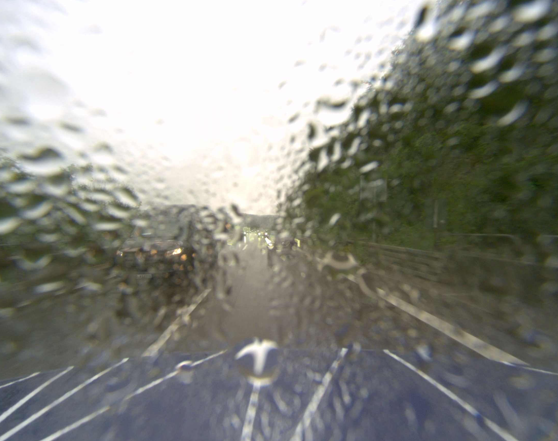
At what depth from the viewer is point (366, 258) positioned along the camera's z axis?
9118 millimetres

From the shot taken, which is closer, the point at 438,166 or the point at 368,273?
the point at 368,273

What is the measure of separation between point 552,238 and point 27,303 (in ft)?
51.7

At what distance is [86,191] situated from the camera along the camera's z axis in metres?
23.0

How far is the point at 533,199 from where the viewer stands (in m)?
8.66

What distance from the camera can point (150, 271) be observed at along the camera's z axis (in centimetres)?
604

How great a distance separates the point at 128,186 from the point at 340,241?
30837 mm

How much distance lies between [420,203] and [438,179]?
59.5 inches

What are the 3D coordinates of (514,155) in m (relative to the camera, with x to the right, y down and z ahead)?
(9.97, -2.75, 10.73)

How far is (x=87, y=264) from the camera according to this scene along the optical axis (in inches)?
346

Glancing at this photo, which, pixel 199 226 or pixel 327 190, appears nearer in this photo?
pixel 199 226

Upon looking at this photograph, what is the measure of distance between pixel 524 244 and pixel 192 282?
11758mm

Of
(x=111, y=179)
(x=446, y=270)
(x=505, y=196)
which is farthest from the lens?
(x=111, y=179)

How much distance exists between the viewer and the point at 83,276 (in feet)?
26.1

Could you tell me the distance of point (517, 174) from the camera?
9119mm

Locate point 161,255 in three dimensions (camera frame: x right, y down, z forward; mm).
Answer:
(-3179, 960, 6063)

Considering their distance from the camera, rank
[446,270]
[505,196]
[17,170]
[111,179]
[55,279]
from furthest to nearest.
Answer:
[111,179] > [17,170] > [505,196] > [55,279] > [446,270]

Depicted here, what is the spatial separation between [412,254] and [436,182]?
7.53 metres

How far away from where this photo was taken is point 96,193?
27.2 meters

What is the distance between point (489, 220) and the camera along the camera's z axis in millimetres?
9382

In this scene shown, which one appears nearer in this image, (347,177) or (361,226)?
(361,226)

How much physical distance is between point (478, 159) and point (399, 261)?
28.3 feet

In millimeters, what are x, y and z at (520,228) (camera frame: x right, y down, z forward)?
(8422, 306, 8698)
